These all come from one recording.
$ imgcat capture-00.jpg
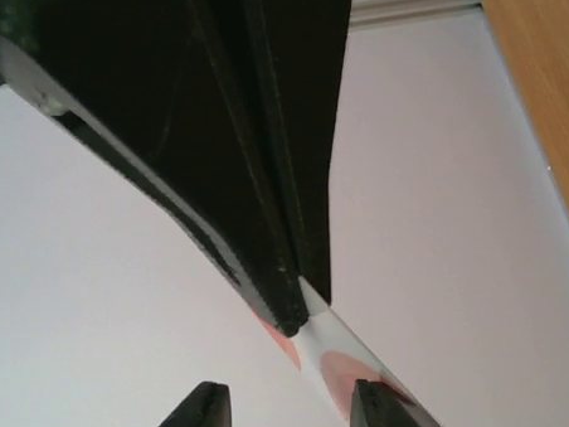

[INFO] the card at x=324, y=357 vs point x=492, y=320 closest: the card at x=324, y=357
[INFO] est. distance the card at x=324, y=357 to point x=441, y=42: 73.4 centimeters
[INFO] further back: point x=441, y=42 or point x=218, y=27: point x=441, y=42
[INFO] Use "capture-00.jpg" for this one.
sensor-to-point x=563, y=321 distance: 55.6 centimeters
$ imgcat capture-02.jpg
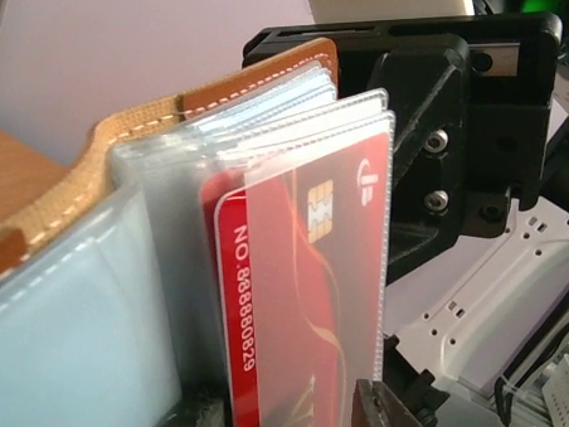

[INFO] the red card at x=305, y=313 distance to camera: 9.4 centimeters
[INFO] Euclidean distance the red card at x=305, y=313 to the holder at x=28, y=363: 5.1 centimeters
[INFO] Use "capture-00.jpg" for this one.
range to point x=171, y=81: 6.2 centimeters
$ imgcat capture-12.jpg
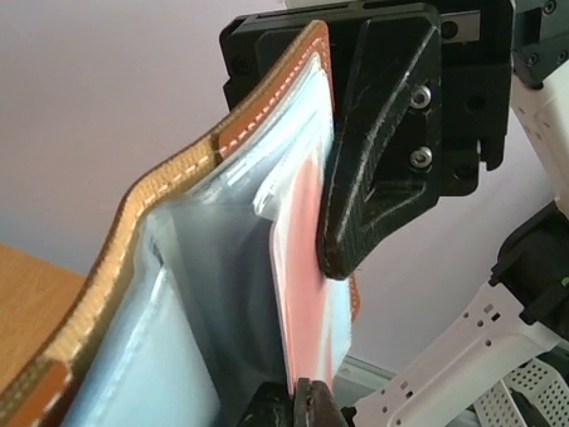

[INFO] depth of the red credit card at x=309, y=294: 10.8 centimeters
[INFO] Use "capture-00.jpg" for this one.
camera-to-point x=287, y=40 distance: 6.8 centimeters
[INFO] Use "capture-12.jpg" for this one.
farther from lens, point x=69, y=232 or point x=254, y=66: point x=69, y=232
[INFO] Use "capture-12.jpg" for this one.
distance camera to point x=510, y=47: 16.4 centimeters
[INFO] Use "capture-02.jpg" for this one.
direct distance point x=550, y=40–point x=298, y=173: 9.7 centimeters
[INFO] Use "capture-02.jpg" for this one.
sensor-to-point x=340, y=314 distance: 10.6 centimeters
